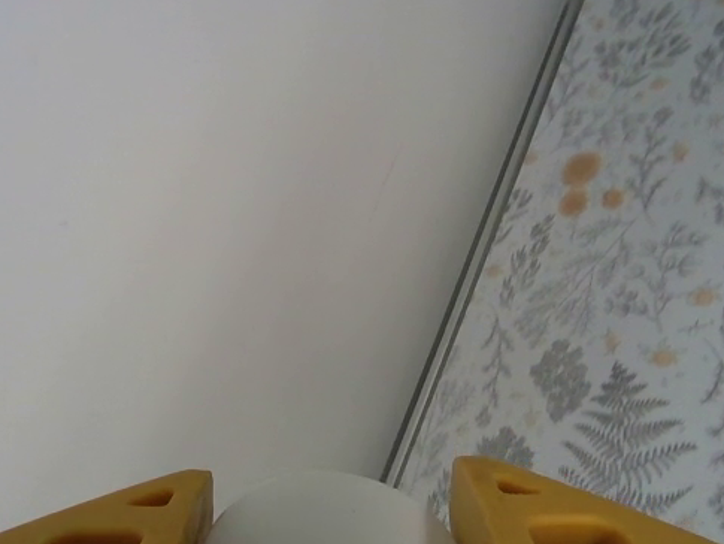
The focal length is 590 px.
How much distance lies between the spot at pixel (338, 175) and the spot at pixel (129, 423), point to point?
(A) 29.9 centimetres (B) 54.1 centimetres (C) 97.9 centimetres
A
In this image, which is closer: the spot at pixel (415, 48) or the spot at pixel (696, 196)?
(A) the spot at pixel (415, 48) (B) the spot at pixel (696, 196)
B
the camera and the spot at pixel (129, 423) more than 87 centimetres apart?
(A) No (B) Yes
A
